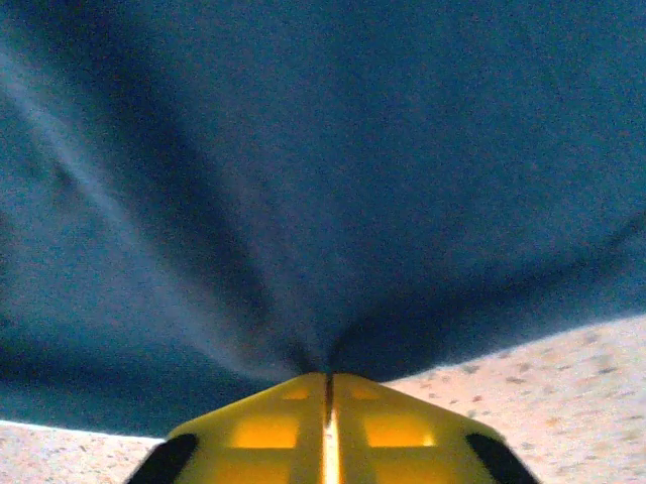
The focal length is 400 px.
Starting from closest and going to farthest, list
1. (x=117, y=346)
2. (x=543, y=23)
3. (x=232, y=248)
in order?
(x=543, y=23) < (x=232, y=248) < (x=117, y=346)

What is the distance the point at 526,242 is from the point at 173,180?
0.267ft

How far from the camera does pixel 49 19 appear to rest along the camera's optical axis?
0.078 metres

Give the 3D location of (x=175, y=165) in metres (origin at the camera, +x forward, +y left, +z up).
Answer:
(0.092, 0.035, 0.019)

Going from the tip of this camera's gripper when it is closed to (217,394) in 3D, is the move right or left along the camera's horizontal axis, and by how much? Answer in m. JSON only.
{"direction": "left", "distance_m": 0.036}

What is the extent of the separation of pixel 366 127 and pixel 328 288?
4.1 cm

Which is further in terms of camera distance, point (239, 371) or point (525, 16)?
point (239, 371)

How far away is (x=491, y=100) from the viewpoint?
7.4cm

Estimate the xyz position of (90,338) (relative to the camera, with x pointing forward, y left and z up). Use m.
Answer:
(0.126, 0.076, -0.030)

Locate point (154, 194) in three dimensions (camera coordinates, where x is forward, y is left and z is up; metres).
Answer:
(0.096, 0.041, 0.013)

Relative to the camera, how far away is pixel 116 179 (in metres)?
0.094

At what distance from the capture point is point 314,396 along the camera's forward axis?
0.076 m

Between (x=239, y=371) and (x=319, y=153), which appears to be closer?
(x=319, y=153)

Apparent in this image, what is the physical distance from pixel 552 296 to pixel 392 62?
0.062 metres

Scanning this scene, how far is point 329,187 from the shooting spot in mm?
87

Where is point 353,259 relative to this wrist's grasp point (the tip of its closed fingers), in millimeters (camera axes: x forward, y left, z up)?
(2, -6, 31)

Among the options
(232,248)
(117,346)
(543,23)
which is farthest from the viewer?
(117,346)

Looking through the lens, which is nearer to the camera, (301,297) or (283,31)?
(283,31)

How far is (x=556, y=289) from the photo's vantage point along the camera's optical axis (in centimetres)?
8.8

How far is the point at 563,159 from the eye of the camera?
77mm

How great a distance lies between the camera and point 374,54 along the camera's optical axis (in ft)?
0.239

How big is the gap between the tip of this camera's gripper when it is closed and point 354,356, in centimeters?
1.7

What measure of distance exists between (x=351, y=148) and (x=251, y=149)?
0.072 feet

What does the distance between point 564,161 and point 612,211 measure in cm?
1.4

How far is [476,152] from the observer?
0.079m

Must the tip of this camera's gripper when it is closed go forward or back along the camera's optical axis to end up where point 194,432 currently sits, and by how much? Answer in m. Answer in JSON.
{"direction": "back", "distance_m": 0.029}

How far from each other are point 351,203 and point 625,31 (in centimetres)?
5.6
